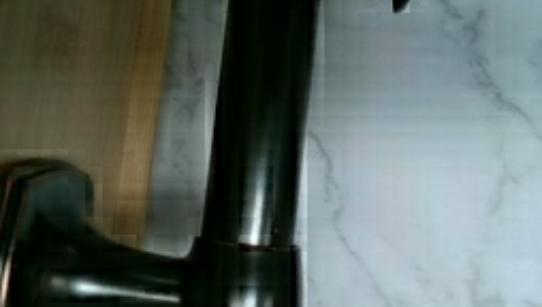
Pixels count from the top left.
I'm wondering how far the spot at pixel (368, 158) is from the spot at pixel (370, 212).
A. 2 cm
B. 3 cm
A.
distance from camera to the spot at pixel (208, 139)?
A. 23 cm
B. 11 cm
A.
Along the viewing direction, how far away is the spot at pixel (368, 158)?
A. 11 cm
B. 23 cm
B.
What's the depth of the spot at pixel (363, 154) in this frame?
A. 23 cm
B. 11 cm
A.
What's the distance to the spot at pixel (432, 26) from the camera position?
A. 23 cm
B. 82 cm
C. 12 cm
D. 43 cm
A.
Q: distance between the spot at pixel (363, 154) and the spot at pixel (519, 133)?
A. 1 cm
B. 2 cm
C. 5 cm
C.
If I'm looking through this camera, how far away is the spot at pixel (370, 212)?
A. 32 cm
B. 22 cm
B.
